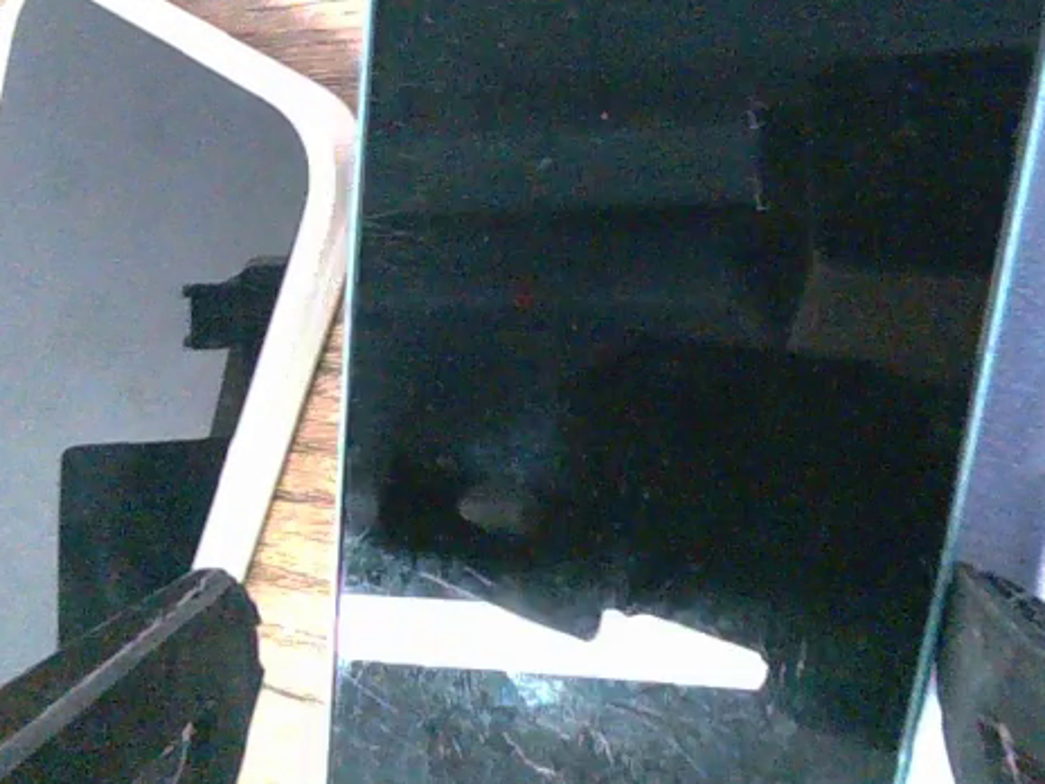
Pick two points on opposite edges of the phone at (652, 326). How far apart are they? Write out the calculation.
True size ≈ 7.0 cm
Opposite edges: (350, 311), (991, 344)
Apparent size = √((991 - 350)² + (344 - 311)²) = 642 px
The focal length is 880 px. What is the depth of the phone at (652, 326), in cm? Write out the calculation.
Distance = focal length · true size / apparent size = 880 · 7.0 / 642 = 9.6 cm
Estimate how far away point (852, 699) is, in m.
0.09
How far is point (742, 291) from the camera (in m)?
0.09
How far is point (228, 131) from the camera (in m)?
0.13
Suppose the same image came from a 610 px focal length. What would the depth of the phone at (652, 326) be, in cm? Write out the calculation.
Distance = focal length · true size / apparent size = 610 · 7.0 / 642 = 6.7 cm
